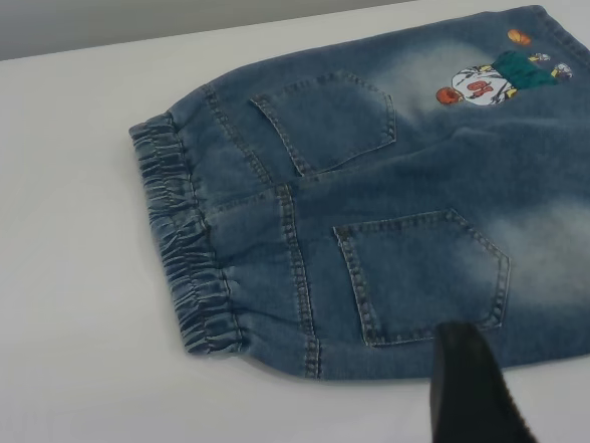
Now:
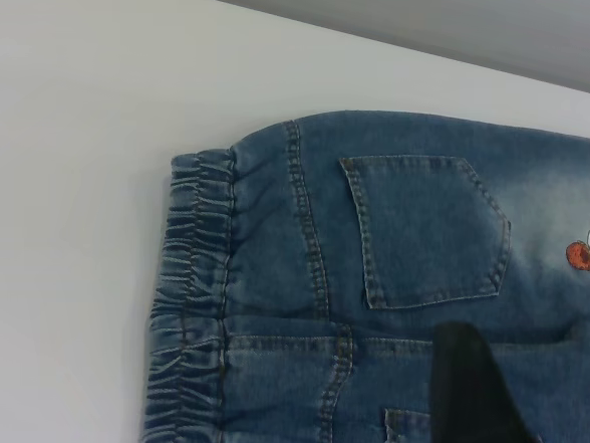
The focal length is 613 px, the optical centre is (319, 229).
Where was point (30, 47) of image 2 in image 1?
[12, 111]
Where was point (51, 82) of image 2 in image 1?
[34, 126]
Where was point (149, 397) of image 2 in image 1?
[165, 265]
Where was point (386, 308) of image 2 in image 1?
[315, 173]
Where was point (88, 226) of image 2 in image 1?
[91, 195]
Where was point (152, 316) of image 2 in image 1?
[150, 223]
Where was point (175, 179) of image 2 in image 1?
[135, 140]
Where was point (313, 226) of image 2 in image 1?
[244, 142]
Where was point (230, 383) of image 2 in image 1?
[214, 238]
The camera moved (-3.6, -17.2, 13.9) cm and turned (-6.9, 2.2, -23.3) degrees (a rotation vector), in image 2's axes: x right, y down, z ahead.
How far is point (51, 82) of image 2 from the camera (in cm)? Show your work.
Same point in image 1: (34, 126)
Lens distortion: small
Without the rotation = (34, 126) rotated by (6.9, -2.2, 23.3) degrees = (77, -69)
Disparity in y = -69 - 82 = -151 px
Pixels from centre = -69 - 229 = -298 px
Depth = (focal length * move down - pixels from centre * move ahead) / disparity = (613 * (-17.2) - (-298) * 13.9) / (-151) = (-10543.6 - (-4142.2)) / (-151) = -6401.4 / (-151) = 42.4 cm
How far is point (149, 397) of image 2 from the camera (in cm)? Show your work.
Same point in image 1: (165, 265)
Lens distortion: small
Without the rotation = (165, 265) rotated by (6.9, -2.2, 23.3) degrees = (153, 123)
Disparity in y = 123 - 397 = -274 px
Pixels from centre = 123 - 229 = -106 px
Depth = (focal length * move down - pixels from centre * move ahead) / disparity = (613 * (-17.2) - (-106) * 13.9) / (-274) = (-10543.6 - (-1473.4)) / (-274) = -9070.2 / (-274) = 33.1 cm
